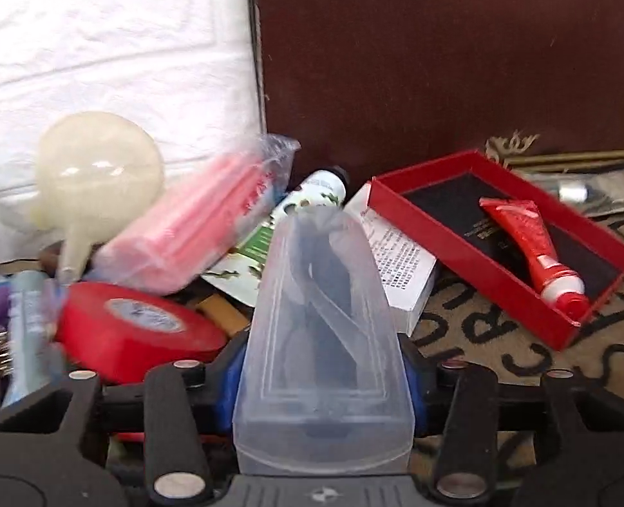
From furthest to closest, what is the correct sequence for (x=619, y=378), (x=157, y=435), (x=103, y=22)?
(x=103, y=22)
(x=619, y=378)
(x=157, y=435)

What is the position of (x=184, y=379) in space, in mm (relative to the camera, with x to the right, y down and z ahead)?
(-27, 27, 96)

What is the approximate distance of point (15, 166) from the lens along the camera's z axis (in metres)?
0.290

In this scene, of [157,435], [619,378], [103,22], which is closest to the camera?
[157,435]

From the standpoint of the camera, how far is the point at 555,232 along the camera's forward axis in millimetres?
272

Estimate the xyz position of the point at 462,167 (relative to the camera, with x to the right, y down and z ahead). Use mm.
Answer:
(105, -59, 315)

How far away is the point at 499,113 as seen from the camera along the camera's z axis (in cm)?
33.9

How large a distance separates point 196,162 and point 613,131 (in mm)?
370

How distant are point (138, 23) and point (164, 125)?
0.073m

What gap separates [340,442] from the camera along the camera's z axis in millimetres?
87

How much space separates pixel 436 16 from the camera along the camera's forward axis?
28.9cm

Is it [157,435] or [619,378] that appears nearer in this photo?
[157,435]

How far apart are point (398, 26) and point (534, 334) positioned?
21.3 cm

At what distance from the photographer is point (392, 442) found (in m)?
0.086

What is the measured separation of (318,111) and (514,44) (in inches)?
6.33

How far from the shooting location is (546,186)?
0.315 m

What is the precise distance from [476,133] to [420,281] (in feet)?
0.556

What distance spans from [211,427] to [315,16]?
263mm

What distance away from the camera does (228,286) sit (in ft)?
0.808

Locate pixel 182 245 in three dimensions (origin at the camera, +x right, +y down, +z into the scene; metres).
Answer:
(-0.066, -0.004, 0.235)

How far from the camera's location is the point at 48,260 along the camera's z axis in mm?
284

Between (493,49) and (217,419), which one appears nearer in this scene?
(217,419)

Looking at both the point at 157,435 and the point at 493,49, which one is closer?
the point at 157,435
